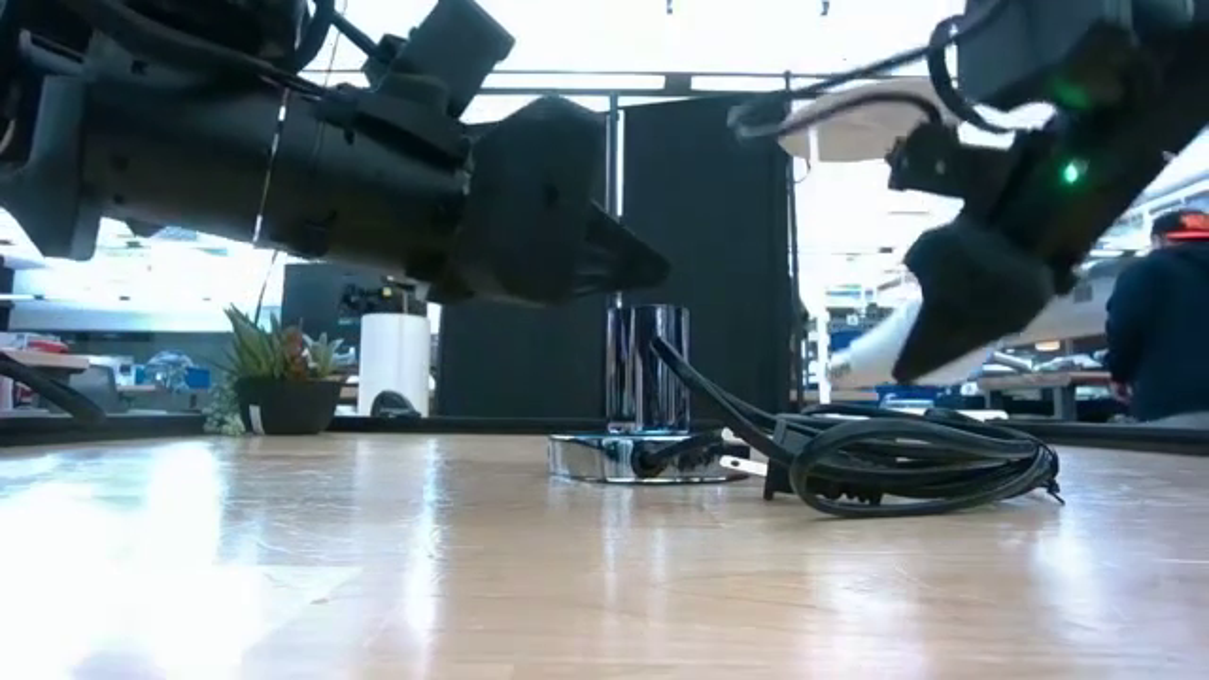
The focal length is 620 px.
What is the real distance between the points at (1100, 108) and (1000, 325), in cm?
11.3
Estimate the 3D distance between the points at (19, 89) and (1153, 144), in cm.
44.3
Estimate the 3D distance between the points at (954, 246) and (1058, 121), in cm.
9.2
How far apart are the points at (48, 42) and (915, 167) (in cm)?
37.4
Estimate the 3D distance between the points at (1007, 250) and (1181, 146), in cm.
9.2
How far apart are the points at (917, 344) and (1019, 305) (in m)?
0.09
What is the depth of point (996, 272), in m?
0.27
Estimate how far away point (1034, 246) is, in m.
0.31
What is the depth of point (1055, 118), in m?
0.30
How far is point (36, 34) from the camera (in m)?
0.21
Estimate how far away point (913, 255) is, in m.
0.29
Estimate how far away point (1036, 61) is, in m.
0.24
